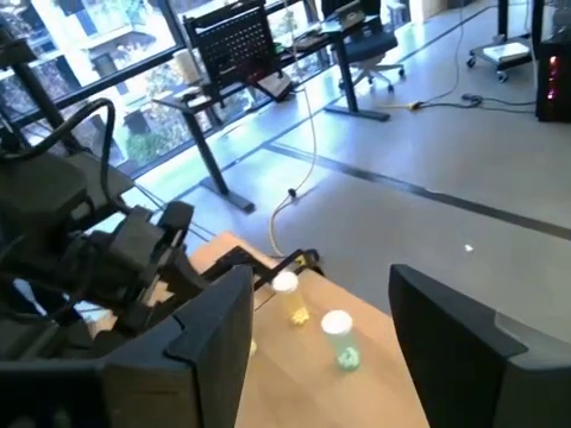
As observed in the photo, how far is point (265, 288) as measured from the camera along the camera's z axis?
50.2 centimetres

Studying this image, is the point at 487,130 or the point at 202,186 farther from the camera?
the point at 202,186

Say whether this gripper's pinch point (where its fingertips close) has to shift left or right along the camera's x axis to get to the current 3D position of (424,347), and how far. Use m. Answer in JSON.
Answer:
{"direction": "right", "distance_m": 0.019}

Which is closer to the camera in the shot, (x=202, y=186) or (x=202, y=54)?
(x=202, y=54)

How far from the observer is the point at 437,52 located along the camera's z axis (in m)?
3.970

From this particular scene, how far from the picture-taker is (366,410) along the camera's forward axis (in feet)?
1.105

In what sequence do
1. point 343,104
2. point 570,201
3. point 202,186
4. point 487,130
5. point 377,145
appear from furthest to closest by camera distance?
point 343,104 > point 202,186 > point 377,145 > point 487,130 > point 570,201

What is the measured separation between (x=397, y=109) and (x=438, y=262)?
5.925ft

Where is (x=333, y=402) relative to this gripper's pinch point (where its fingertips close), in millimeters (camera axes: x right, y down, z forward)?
(32, 155, 242)

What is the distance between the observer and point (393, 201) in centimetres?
223.2

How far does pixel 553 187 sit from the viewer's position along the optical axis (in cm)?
191.1

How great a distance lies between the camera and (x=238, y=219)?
8.478 ft

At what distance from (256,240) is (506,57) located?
2.466 meters

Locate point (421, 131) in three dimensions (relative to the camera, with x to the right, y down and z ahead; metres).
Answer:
(0.991, -0.601, 2.780)

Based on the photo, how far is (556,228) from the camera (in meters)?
1.700

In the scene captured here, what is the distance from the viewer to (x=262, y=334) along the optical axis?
1.441 ft

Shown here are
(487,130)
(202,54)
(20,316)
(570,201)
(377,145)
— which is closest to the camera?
(20,316)

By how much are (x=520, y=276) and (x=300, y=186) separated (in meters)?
1.484

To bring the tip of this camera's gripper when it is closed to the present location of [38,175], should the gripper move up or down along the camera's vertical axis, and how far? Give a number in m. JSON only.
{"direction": "up", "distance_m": 0.049}

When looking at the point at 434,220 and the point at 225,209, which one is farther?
the point at 225,209

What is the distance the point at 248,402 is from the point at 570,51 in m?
2.644

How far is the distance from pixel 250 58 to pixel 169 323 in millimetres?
2388

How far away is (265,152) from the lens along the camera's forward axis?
3.287m

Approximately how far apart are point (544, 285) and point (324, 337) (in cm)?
146.7

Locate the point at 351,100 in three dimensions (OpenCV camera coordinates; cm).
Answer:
(57.4, -98.5, 332.9)

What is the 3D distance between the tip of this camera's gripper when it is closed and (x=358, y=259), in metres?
1.870

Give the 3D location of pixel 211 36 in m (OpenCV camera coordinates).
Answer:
(-0.396, -0.950, 2.053)
